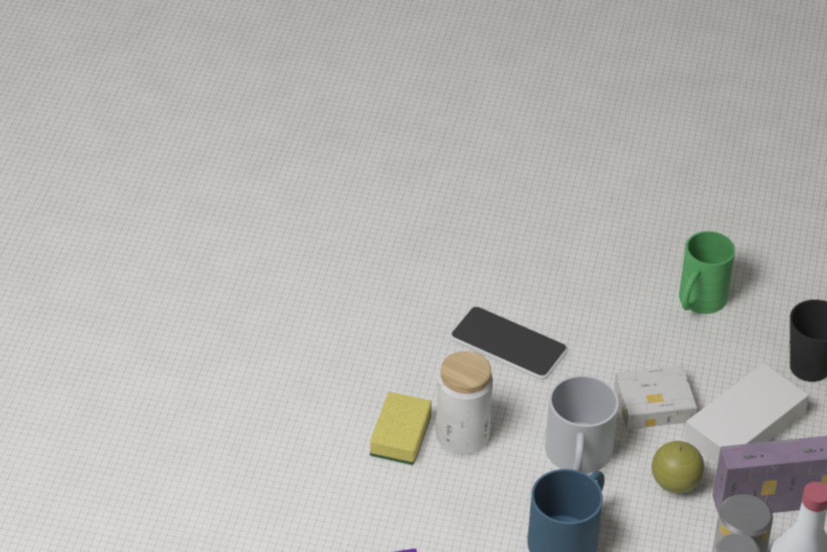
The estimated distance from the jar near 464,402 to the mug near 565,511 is 0.19 meters.
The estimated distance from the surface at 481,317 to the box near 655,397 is 0.28 meters.
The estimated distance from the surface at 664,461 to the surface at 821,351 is 0.29 meters.
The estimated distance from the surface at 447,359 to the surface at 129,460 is 0.43 meters.
